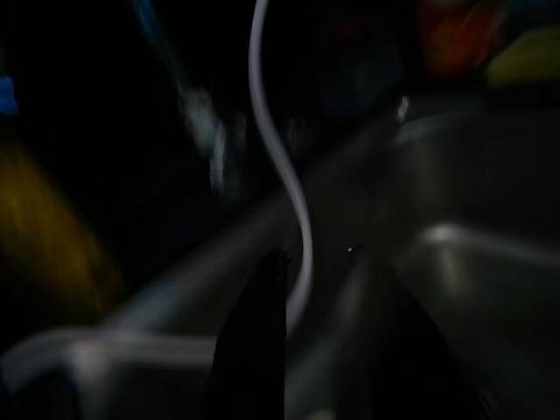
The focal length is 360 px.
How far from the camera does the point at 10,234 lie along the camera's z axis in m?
0.300

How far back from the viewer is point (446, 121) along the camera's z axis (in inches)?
17.51

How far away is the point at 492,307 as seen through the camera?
0.444 meters

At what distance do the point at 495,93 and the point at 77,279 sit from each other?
1.554 feet

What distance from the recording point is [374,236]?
481 mm

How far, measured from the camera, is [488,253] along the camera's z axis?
48.1 centimetres

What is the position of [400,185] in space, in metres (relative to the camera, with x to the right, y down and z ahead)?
(0.159, -0.033, 0.486)

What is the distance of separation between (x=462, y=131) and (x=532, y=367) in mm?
273

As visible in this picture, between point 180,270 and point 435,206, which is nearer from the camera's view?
point 180,270

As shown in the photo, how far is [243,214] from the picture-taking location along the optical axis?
39.9cm

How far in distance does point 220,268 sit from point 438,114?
32.8 centimetres

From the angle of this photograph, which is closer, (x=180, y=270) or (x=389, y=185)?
(x=180, y=270)

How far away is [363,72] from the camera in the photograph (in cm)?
50.1

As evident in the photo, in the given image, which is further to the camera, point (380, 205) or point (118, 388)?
point (380, 205)

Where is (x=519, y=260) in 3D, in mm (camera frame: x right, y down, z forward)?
(305, 64, 460)

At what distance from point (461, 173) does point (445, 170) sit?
0.064 feet

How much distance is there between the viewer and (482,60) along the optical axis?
0.468m

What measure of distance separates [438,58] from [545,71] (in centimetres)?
14.5

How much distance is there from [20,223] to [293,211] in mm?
258

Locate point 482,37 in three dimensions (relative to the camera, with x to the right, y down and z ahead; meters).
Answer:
(0.255, -0.223, 0.455)

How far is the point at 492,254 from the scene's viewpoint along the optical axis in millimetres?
478
